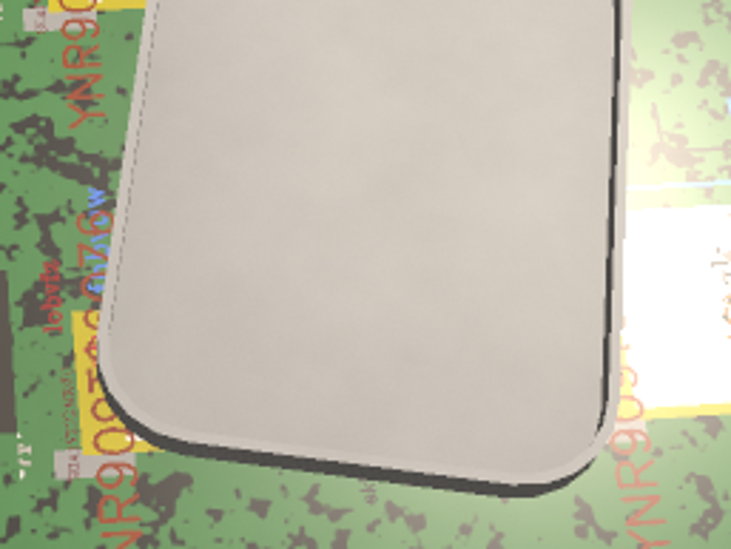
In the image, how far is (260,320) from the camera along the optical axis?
0.622 meters

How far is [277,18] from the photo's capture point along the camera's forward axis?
671mm

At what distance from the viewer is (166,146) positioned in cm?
64.4

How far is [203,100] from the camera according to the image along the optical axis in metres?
0.653

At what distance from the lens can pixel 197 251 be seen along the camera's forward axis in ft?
2.063

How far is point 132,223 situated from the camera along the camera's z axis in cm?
63.0

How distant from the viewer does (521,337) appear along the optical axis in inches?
24.87
